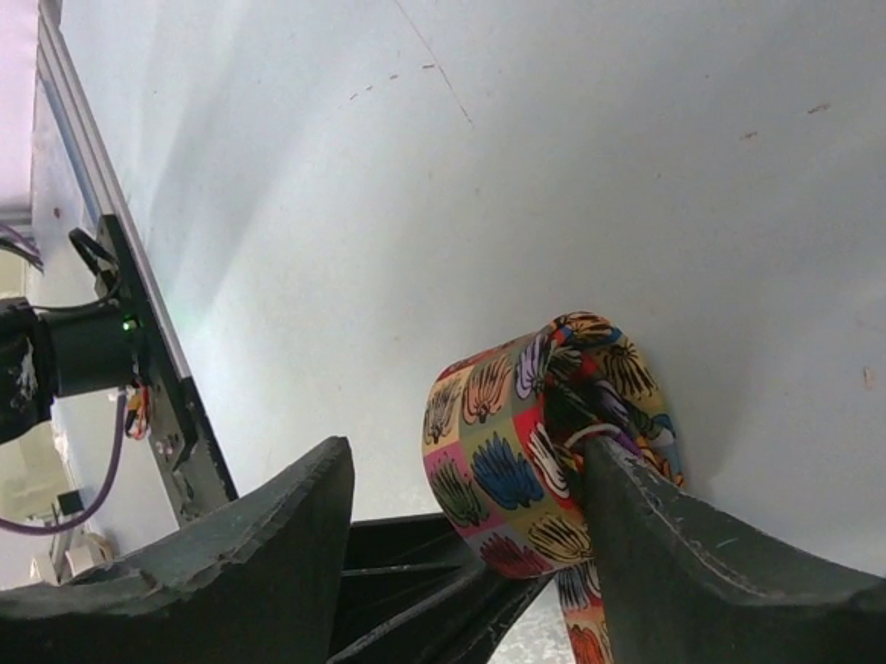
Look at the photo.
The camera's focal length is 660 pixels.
Lateral shift needed to align the end effector with the coil at [503, 457]? Use a full sentence.
Answer: The lateral offset of the coil at [503, 457] from the gripper fingertips is 9 millimetres right.
